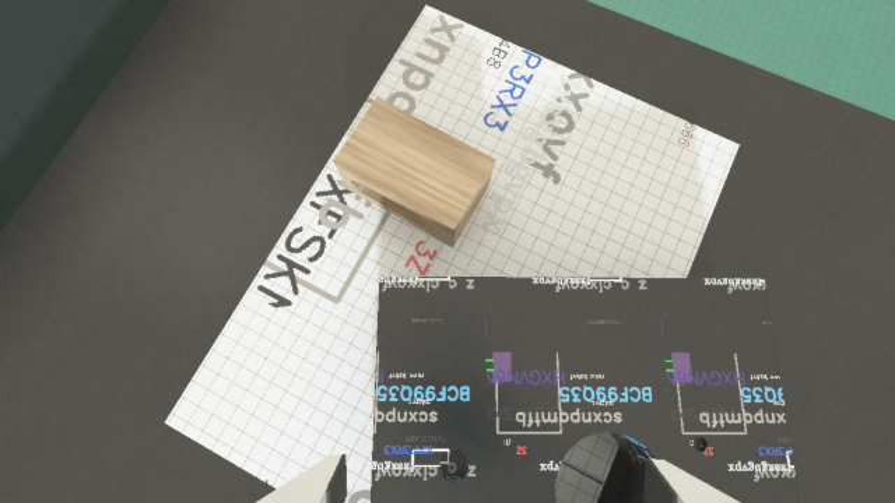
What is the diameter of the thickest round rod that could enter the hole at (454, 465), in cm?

about 1.3 cm

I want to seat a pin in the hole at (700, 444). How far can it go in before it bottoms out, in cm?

about 0.3 cm

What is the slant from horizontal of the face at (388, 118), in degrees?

about 0 deg

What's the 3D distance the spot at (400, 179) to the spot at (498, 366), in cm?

about 11.1 cm

